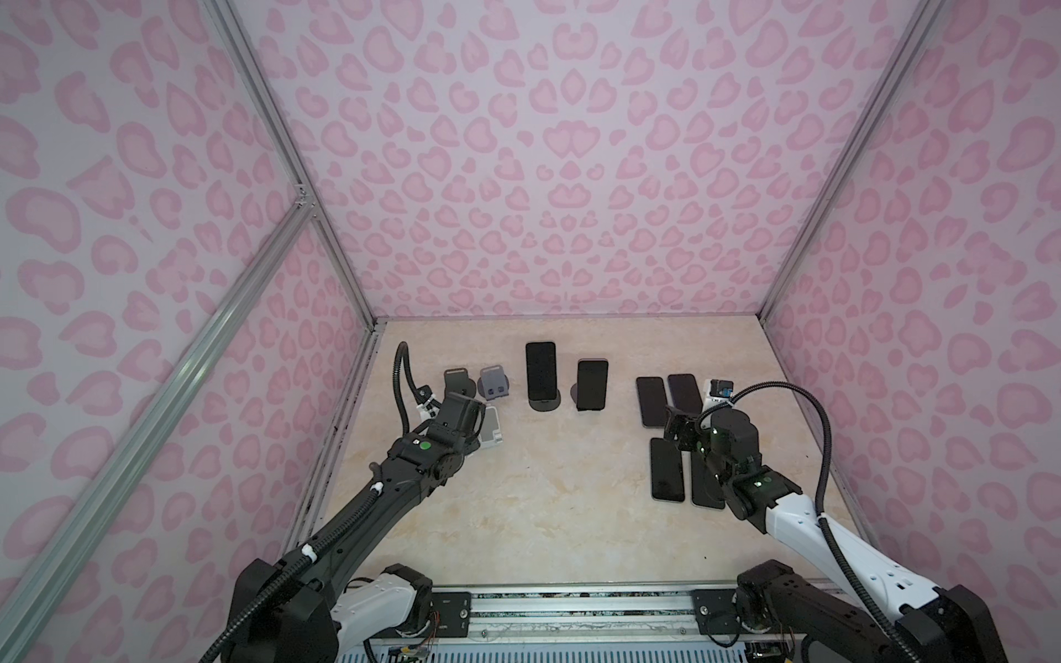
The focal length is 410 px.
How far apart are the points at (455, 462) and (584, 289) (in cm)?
71.3
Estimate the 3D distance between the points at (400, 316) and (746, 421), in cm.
99.9
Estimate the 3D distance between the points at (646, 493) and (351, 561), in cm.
62.1
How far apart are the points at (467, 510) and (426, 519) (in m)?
0.087
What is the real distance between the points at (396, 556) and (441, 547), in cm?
8.7
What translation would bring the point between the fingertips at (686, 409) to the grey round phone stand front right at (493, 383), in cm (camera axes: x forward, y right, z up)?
17.5, -42.1, 4.0
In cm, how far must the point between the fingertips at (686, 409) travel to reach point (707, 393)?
11.2
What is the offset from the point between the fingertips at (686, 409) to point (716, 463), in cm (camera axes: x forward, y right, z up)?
-17.6, -1.1, -6.6
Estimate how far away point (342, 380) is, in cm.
113.1
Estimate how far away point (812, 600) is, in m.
0.579
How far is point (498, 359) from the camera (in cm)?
113.1
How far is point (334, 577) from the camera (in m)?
0.426
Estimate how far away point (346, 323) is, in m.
1.153
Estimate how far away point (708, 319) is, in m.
1.233
